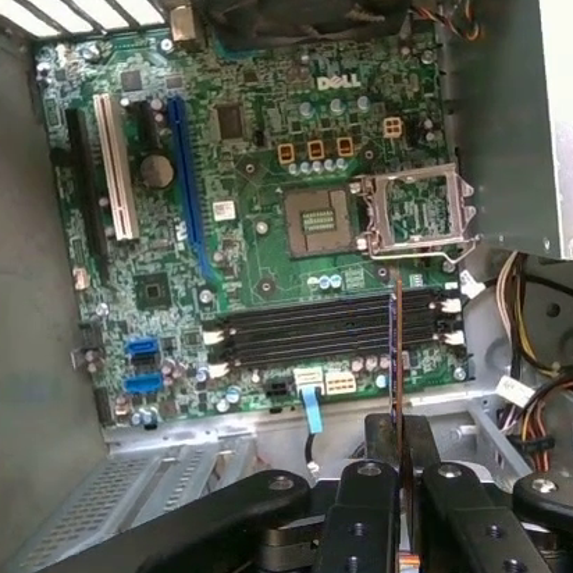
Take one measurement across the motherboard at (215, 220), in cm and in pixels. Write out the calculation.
Actual span ≈ 25.0 cm
Opposite edges: (67, 239), (466, 189)
Apparent span = sqrt((466 - 67)^2 + (239 - 189)^2) = 402 px
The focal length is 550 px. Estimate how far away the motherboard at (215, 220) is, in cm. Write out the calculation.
Depth = focal length * actual span / apparent span = 550 * 25.0 / 402 = 34.2 cm
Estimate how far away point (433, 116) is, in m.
0.346
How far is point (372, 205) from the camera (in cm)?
34.4
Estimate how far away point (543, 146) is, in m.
0.219
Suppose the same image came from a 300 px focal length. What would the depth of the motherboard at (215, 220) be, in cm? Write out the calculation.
Depth = focal length * actual span / apparent span = 300 * 25.0 / 402 = 18.7 cm
